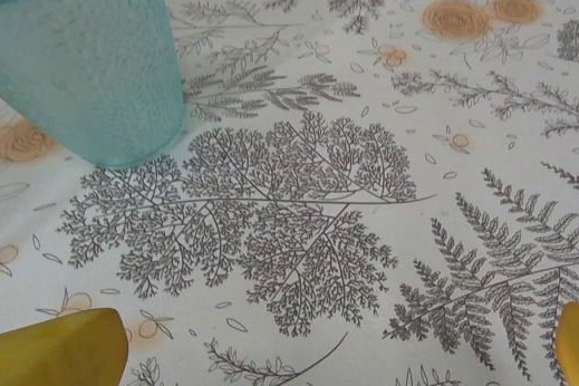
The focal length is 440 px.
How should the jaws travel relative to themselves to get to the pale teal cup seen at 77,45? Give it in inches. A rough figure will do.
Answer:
3 inches left / 2 inches up / 3 inches forward
